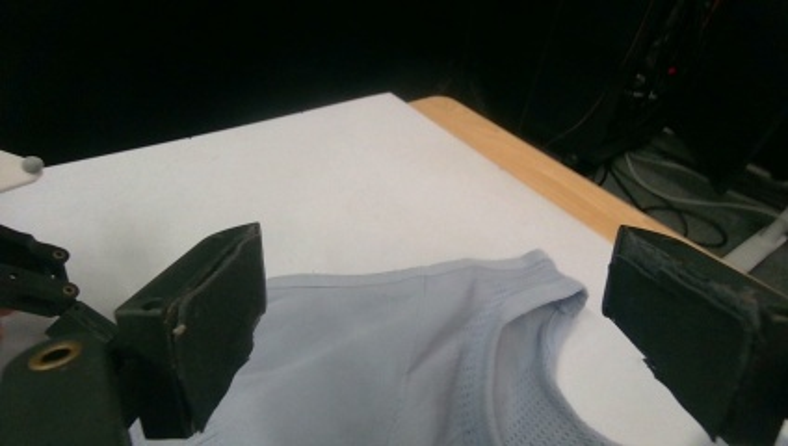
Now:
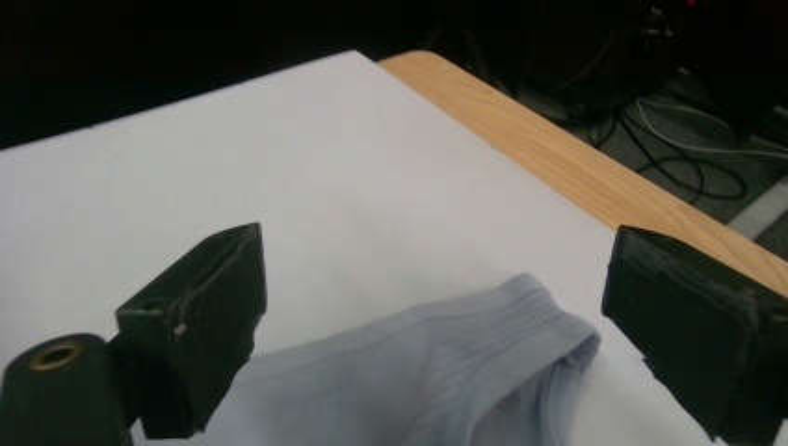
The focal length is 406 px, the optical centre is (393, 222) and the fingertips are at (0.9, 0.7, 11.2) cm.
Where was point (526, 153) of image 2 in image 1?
[527, 176]
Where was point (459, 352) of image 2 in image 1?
[494, 289]
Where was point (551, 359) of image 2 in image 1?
[549, 298]
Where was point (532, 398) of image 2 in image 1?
[535, 331]
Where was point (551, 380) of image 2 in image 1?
[549, 320]
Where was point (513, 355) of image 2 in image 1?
[522, 295]
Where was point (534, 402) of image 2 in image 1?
[537, 333]
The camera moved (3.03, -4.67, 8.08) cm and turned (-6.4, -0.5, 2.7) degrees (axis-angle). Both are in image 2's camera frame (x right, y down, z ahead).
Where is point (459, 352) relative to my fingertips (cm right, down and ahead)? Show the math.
Match in image 1: (494, 289)
Lens distortion: small
Without the rotation = (494, 289) rotated by (6.4, 0.5, -2.7) degrees = (499, 238)
Parallax in y = 238 - 352 = -114 px
Pixels from centre = 238 - 222 = 16 px
Depth = (focal length * move down - pixels from centre * move ahead) / parallax = (406 * (-4.67) - 16 * 8.08) / (-114) = (-1896.02 - 129.28) / (-114) = -2025.3 / (-114) = 17.8 cm
Right of the camera = (x - centre x) * depth / focal length = (459 - 393) * 17.8 / 406 = 2.9 cm
Down from the camera = (y - centre y) * depth / focal length = (352 - 222) * 17.8 / 406 = 5.7 cm
From the fingertips = (right, down, depth) - fingertips = (2.9, 5.7, 17.8) - (0.9, 0.7, 11.2) = (2.0, 5.0, 6.6) cm
If I closed now, would that point be between the fingertips? no
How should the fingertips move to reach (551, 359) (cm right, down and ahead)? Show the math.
Match in image 1: (549, 298)
Lens distortion: small
Without the rotation = (549, 298) rotated by (6.4, 0.5, -2.7) degrees = (553, 245)
Parallax in y = 245 - 359 = -114 px
Pixels from centre = 245 - 222 = 23 px
Depth = (focal length * move down - pixels from centre * move ahead) / parallax = (406 * (-4.67) - 23 * 8.08) / (-114) = (-1896.02 - 185.84) / (-114) = -2081.86 / (-114) = 18.3 cm
Right of the camera = (x - centre x) * depth / focal length = (551 - 393) * 18.3 / 406 = 7.1 cm
Down from the camera = (y - centre y) * depth / focal length = (359 - 222) * 18.3 / 406 = 6.2 cm
From the fingertips = (right, down, depth) - fingertips = (7.1, 6.2, 18.3) - (0.9, 0.7, 11.2) = (6.2, 5.5, 7.1) cm
If I closed now, would that point be between the fingertips? no
